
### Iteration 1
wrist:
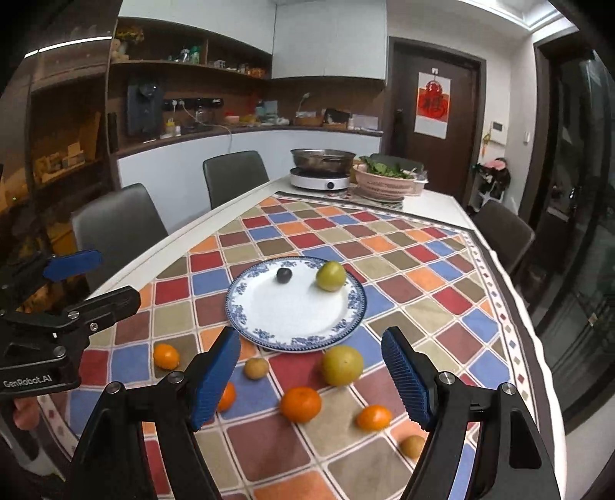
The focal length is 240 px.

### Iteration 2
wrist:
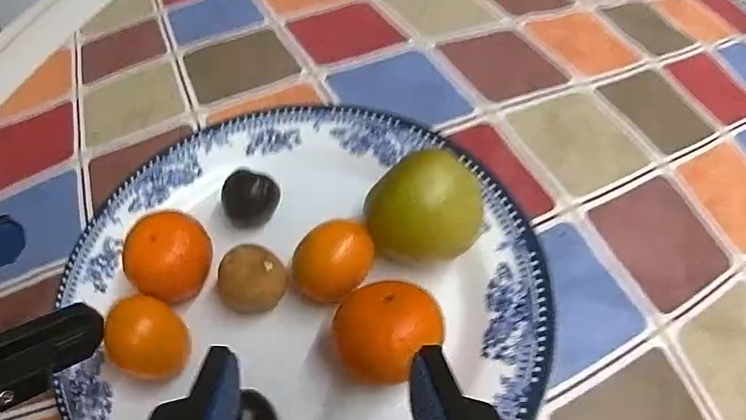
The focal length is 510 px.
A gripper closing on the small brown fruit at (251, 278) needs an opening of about 2.8 centimetres.
